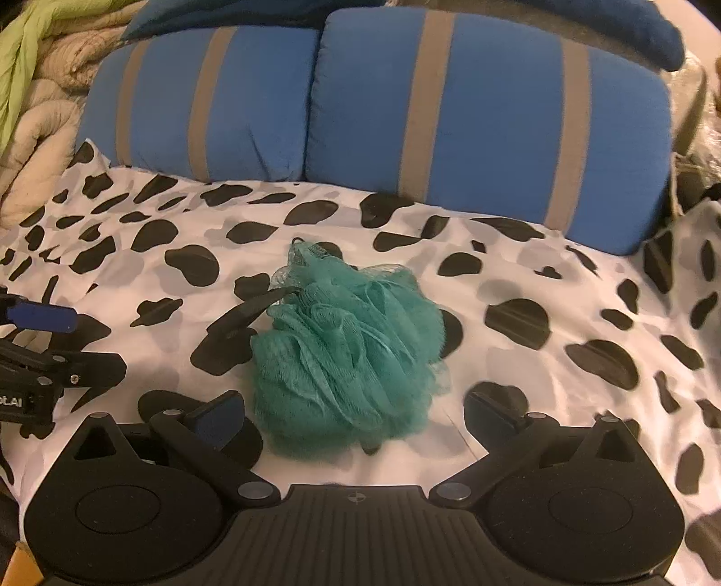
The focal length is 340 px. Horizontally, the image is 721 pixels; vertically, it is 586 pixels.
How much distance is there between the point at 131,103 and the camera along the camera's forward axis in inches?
18.40

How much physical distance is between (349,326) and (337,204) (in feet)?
1.11

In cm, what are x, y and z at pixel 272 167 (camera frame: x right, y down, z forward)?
(-13.7, -23.9, 50.8)

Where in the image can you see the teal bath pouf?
(347, 355)

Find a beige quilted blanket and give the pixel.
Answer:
[35,135]

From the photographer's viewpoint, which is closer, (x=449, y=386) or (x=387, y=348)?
(x=387, y=348)

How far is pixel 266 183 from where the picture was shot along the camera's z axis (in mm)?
527

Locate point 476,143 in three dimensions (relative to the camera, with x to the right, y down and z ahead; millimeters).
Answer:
(164, -231, 399)

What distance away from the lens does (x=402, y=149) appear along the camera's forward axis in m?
0.44

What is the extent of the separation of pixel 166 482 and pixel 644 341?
1.320 feet

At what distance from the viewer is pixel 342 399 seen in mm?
166

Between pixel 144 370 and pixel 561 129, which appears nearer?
pixel 144 370

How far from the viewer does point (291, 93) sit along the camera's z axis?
46.1 centimetres

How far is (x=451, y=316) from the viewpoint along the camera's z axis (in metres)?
0.31

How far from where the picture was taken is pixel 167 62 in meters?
0.43

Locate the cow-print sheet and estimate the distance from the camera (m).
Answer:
(563,325), 0.288 m

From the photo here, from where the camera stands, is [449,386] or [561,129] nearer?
[449,386]

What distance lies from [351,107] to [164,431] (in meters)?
0.49

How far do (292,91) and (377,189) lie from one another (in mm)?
225

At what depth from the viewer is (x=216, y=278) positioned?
13.96 inches
